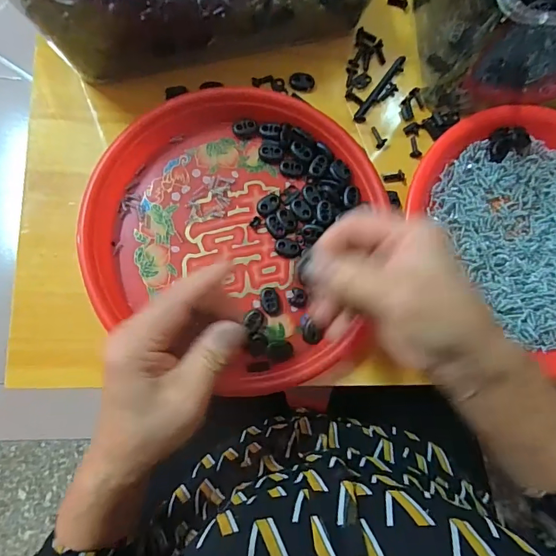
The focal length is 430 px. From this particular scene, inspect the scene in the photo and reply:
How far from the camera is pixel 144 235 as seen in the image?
34.6cm

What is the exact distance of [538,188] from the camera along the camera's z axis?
380mm

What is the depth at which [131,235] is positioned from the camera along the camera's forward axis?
34.4cm

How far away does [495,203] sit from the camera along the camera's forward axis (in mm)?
379

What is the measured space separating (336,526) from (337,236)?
0.154 meters

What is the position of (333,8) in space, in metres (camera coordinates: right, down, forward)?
(0.050, -0.242, 0.382)

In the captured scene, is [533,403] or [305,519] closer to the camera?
[305,519]

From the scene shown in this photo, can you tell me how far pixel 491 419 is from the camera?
0.865 ft

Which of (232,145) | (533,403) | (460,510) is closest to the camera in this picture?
(460,510)

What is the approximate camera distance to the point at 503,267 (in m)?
0.365

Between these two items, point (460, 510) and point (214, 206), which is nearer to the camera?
point (460, 510)

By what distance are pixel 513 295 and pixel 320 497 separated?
0.786 ft

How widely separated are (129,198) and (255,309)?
137mm

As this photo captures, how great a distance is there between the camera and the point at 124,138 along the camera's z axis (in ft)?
1.085

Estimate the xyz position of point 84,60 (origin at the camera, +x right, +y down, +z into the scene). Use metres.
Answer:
(-0.149, -0.168, 0.329)

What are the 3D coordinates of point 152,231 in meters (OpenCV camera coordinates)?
(-0.103, -0.038, 0.347)

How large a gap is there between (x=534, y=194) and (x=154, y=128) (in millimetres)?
333

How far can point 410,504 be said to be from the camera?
22.1cm

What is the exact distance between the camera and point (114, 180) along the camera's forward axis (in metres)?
0.335

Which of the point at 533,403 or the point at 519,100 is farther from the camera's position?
the point at 519,100

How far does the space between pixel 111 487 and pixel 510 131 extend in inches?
16.17

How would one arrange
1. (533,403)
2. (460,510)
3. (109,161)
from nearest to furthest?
1. (460,510)
2. (533,403)
3. (109,161)

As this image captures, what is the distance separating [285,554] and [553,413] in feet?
0.572
